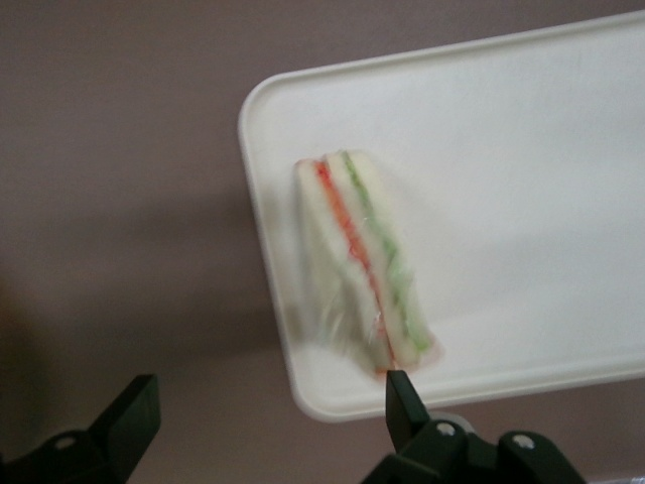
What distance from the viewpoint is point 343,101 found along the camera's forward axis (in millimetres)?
267

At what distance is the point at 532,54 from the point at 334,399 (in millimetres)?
297

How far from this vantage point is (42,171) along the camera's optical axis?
28.0cm

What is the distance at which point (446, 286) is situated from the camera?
0.995ft

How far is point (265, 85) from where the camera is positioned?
0.867 feet

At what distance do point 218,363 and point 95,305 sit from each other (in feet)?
0.35

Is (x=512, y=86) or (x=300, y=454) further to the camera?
(x=300, y=454)

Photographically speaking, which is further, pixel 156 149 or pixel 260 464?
pixel 260 464

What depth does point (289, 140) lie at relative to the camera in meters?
0.27

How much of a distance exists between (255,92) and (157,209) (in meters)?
0.11

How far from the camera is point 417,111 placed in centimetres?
27.0

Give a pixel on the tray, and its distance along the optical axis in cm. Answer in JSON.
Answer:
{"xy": [524, 151], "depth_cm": 27.7}

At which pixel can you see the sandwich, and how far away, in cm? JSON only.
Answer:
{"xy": [363, 262], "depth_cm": 27.6}

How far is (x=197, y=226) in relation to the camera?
29.1 cm

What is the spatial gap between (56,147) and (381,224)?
237 mm

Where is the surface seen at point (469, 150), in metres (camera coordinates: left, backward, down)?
(-0.102, -0.277, -0.068)

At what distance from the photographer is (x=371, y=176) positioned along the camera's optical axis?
280mm

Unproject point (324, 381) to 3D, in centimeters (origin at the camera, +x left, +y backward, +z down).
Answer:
(0.1, -32.3, 11.1)

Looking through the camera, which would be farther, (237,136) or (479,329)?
(479,329)
